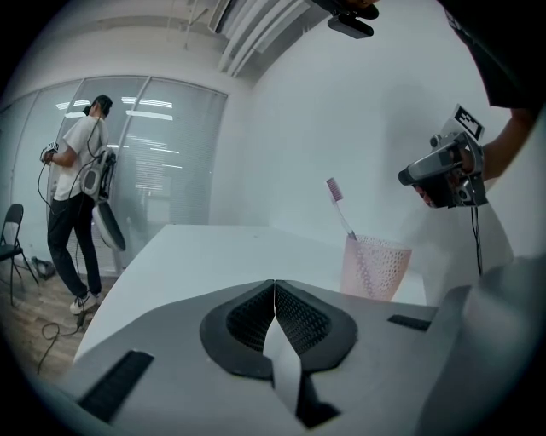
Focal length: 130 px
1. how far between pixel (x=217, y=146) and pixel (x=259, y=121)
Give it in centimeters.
58 cm
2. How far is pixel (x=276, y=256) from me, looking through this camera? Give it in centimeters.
35 cm
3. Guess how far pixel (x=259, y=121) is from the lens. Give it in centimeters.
110 cm
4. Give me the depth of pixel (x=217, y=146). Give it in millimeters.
1326 mm
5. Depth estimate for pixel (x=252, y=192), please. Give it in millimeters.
1125 mm
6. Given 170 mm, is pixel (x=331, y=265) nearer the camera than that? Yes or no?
no
